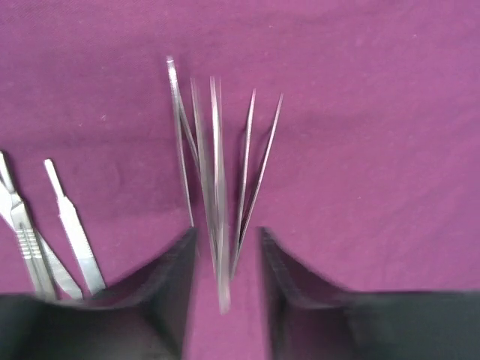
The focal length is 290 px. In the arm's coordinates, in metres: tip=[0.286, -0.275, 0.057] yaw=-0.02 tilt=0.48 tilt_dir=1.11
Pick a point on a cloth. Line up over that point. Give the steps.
Cloth: at (370, 195)
Going straight down, the gripper lands at: (216, 195)
Offset right in the picture: about 0.114 m
Offset up in the picture: about -0.012 m
Picture right, in the arm's axes = (cos(yaw), sin(yaw)) = (cos(-0.02), sin(-0.02)) = (1.000, -0.020)
Picture up, in the arm's axes = (-sin(yaw), cos(yaw)) = (0.020, 1.000)
Move = offset right * picture right + offset up * picture up = 0.114 * (1.000, -0.020) + (-0.012) * (0.020, 1.000) = (0.114, -0.014) m
Goal = tip + move = (0.286, -0.275) + (0.114, -0.014) = (0.400, -0.289) m
Distance to move = sqrt(0.114^2 + (-0.014)^2) = 0.115 m
Lined up already (within 0.02 m)? 0.115 >= 0.02, so no
